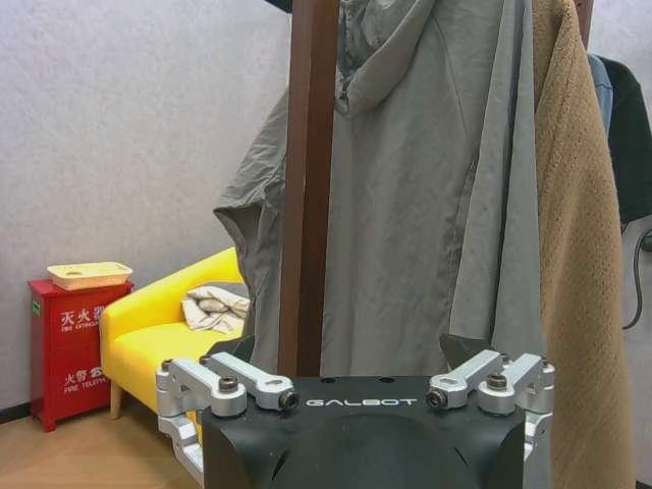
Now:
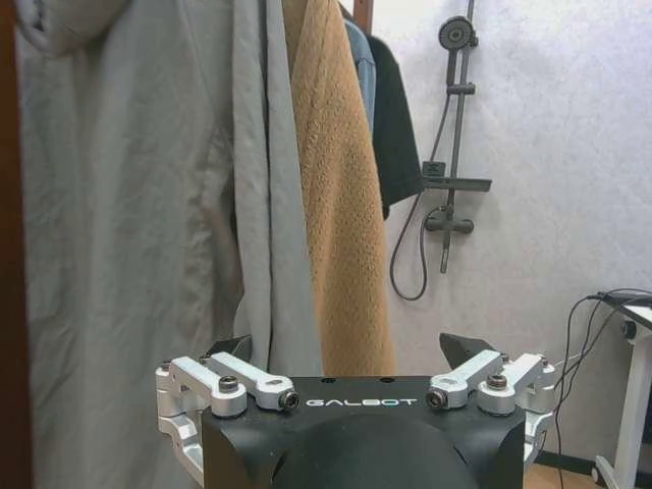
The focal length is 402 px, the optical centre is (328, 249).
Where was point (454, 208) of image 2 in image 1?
out of view
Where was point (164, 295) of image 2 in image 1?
[418, 291]
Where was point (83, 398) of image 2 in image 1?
[352, 361]
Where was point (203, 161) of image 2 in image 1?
[459, 189]
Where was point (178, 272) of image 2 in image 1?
[431, 274]
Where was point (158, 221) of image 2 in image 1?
[418, 234]
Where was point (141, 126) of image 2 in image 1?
[409, 163]
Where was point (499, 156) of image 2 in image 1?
out of view
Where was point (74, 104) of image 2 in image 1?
[357, 148]
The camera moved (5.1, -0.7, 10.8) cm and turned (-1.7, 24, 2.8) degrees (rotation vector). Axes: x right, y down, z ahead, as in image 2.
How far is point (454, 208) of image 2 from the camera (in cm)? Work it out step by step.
Same point in image 1: out of view, so can't triangulate
Depth by eye ≈ 162.6 cm
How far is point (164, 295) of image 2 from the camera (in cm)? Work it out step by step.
Same point in image 1: (418, 291)
Lens distortion: small
Without the rotation = (418, 291) rotated by (1.7, -24, -2.8) degrees = (249, 278)
Disparity in x = 249 - 164 = 85 px
Pixels from centre = 249 - 328 = -79 px
Depth = (focal length * move right - pixels from centre * move ahead) / disparity = (402 * 5.1 - (-79) * 10.8) / 85 = (2050.2 - (-853.2)) / 85 = 2903.4 / 85 = 34.2 cm
